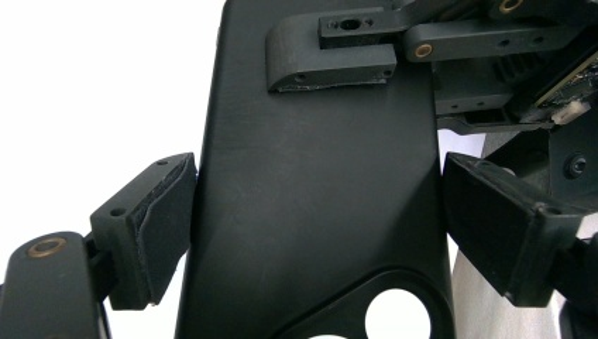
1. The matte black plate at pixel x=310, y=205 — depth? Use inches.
3.4 in
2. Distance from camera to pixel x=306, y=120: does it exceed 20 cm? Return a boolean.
false
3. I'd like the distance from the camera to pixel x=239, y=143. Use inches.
3.6 in
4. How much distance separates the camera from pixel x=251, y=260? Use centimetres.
8.2 cm
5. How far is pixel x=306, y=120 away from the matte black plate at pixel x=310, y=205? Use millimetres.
25 mm
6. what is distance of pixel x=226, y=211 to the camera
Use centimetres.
8.6 cm
